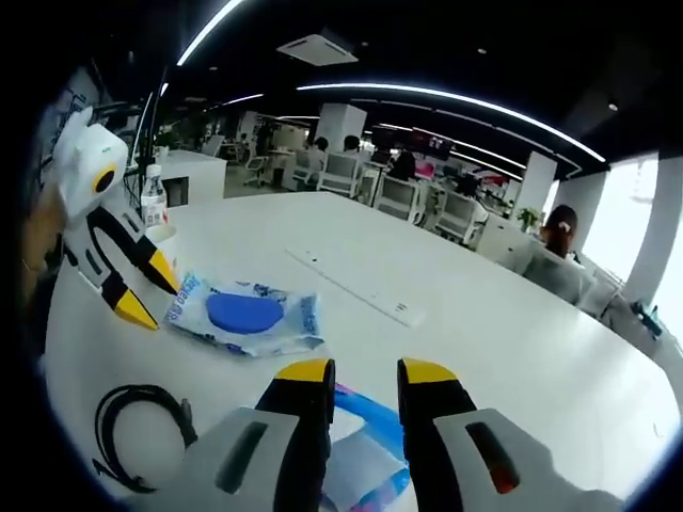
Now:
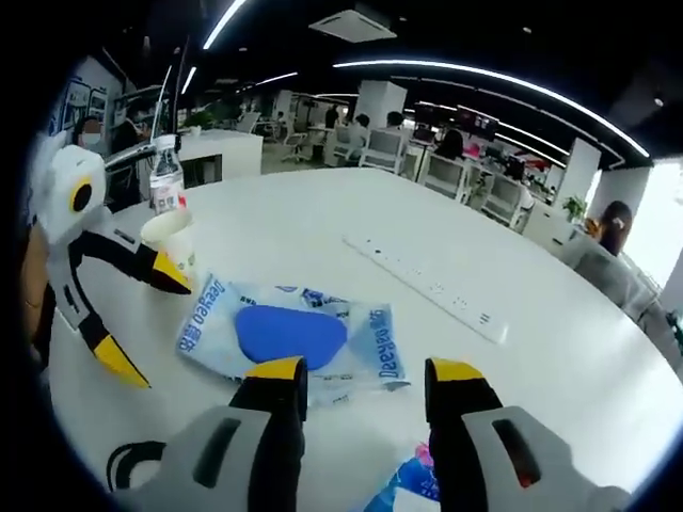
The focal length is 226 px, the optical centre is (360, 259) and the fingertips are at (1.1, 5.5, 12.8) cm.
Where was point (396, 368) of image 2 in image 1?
[314, 330]
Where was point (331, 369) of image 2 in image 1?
[270, 332]
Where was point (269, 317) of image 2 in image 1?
[230, 301]
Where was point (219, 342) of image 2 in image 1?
[195, 316]
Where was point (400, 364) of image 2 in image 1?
[317, 328]
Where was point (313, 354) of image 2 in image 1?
[259, 323]
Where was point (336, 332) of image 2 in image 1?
[276, 310]
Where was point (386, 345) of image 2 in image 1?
[309, 316]
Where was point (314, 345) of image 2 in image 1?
[260, 317]
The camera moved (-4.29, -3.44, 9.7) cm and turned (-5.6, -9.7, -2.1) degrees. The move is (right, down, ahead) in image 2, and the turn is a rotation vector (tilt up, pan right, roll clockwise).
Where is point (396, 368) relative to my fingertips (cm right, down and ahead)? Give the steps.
Match in image 1: (314, 330)
Lens distortion: too large to triangulate
Estimated depth ≈ 17.1 cm
Right of the camera ≈ 3.0 cm
Down from the camera ≈ 9.0 cm
From the fingertips = (right, down, depth) - fingertips = (3.0, 9.0, 17.1) - (1.1, 5.5, 12.8) = (1.9, 3.5, 4.3) cm
Is that point where the fingertips would close? no
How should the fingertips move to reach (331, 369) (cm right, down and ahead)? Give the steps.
Match in image 1: (270, 332)
Lens distortion: small
With the camera's turn undone = (270, 332) rotated by (5.6, 9.7, 2.1) degrees = (312, 303)
Shift in y = 303 - 369 = -66 px
Pixels from centre = 303 - 259 = 44 px
Depth = (focal length · move down - pixels from centre · move ahead) / shift = (226 · (-3.44) - 44 · 9.7) / (-66) = (-777.44 - 426.8) / (-66) = -1204.24 / (-66) = 18.2 cm
Right of the camera ≈ -2.6 cm
Down from the camera ≈ 9.7 cm
From the fingertips = (right, down, depth) - fingertips = (-2.6, 9.7, 18.2) - (1.1, 5.5, 12.8) = (-3.7, 4.2, 5.4) cm
Is that point where the fingertips would close? no
